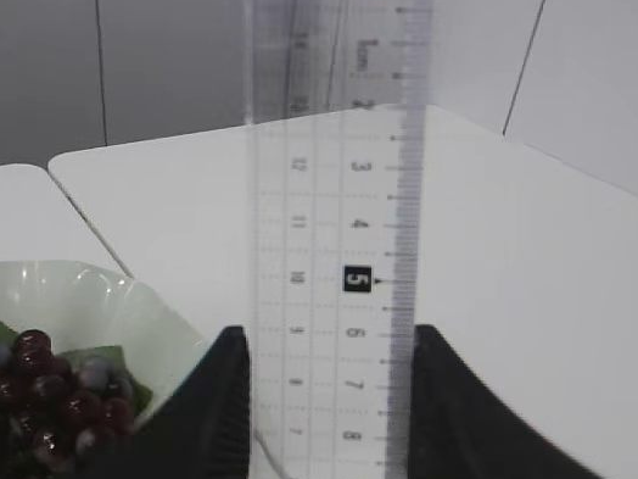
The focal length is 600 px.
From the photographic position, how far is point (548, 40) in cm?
81.3

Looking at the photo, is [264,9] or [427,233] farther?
[427,233]

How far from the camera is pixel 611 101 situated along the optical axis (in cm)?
76.1

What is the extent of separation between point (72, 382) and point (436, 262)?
0.347m

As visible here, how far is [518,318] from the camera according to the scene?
1.659 feet

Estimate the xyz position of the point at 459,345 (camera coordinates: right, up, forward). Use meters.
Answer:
(0.109, -0.082, 0.466)

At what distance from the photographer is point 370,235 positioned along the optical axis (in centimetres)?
10.8

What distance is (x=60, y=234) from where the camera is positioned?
0.539m

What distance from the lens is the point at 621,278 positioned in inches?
22.82

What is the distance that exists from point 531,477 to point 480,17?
36.41 inches

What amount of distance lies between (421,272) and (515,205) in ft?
0.677

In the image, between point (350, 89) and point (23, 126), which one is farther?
point (23, 126)

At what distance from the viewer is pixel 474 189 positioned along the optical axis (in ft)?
2.347

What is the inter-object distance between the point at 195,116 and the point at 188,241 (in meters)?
0.737

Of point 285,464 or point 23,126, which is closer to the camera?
point 285,464

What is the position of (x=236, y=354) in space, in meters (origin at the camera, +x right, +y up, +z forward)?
(-0.014, -0.020, 0.104)

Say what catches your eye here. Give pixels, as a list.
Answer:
- clear ruler [336,241]

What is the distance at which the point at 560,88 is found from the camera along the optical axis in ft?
2.667
